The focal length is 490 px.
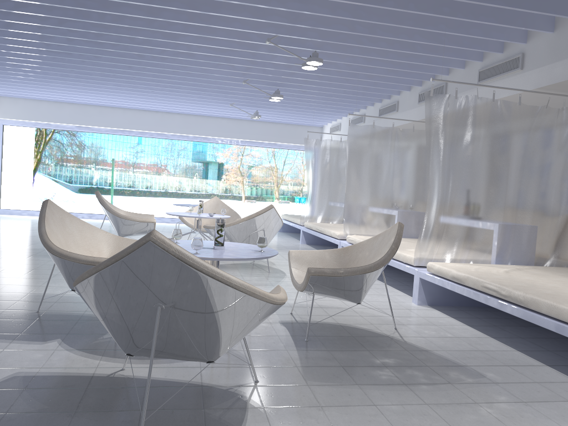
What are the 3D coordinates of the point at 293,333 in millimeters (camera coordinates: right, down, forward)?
(59, 782, 3190)

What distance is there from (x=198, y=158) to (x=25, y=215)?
4.25 m

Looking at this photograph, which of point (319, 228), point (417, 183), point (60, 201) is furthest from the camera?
point (60, 201)

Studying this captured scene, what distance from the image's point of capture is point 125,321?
74.3 inches

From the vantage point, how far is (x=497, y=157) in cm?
442

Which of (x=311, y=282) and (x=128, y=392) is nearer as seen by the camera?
(x=128, y=392)

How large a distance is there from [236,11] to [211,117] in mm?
6680

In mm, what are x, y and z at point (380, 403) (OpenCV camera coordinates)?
(431, 854, 2203)

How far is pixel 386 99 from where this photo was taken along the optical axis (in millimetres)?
7705

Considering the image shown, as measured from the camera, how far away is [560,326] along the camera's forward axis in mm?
2677

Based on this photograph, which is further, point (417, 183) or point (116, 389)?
point (417, 183)

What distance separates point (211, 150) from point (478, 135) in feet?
30.3

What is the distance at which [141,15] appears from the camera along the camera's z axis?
15.1ft

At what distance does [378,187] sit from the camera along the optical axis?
6559 millimetres

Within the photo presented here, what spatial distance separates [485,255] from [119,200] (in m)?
9.98

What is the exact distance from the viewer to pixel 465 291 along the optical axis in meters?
3.58

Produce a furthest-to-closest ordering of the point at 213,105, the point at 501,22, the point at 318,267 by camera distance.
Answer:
the point at 213,105 → the point at 501,22 → the point at 318,267

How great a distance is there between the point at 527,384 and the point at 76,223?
2.95 metres

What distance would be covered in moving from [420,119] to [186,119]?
5.87 m

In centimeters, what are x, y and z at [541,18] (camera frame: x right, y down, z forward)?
(223, -168, 426)

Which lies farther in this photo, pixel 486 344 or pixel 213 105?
pixel 213 105

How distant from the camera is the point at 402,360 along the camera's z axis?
2.81m

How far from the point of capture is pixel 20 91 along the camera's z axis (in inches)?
376
